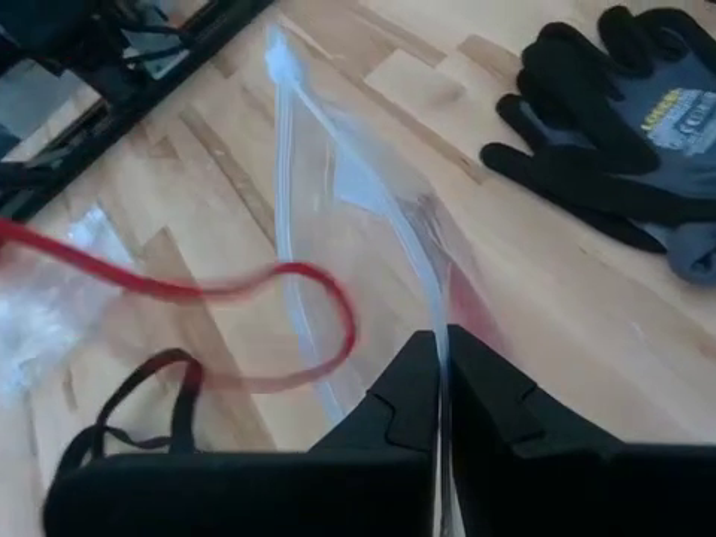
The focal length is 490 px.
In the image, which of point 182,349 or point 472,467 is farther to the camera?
point 182,349

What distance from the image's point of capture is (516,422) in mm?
62

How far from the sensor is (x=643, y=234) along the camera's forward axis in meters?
0.251

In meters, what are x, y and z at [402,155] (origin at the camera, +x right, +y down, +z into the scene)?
(0.034, -0.085, 0.367)

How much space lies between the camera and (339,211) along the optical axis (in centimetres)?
36.4

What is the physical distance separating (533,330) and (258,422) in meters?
0.181

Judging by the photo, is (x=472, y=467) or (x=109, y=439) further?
(x=109, y=439)

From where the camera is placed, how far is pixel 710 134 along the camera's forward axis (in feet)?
0.820

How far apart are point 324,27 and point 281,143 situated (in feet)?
0.499

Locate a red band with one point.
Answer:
(217,291)

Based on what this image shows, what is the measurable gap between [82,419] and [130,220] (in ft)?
0.638

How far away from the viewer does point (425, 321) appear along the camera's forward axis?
292mm

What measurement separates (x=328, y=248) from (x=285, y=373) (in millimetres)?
93

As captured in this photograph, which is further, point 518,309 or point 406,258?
point 406,258

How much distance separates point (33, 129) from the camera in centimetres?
69.1

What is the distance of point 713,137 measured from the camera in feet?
0.817

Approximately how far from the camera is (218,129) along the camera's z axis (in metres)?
0.498

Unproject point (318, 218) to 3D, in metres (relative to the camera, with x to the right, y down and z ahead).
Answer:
(-0.029, -0.038, 0.371)
